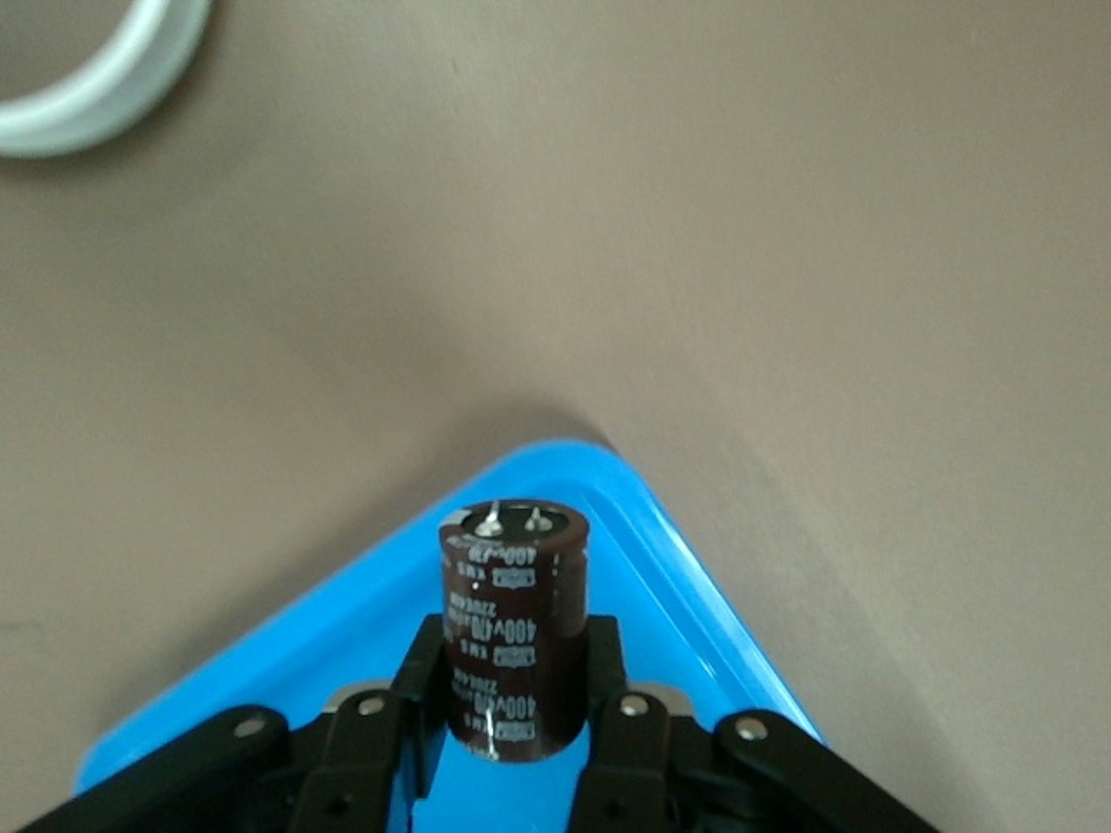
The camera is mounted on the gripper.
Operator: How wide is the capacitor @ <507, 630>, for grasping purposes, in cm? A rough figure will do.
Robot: Around 3cm
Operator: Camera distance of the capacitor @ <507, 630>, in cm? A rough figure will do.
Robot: Around 12cm
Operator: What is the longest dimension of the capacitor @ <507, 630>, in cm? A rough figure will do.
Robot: Around 5cm
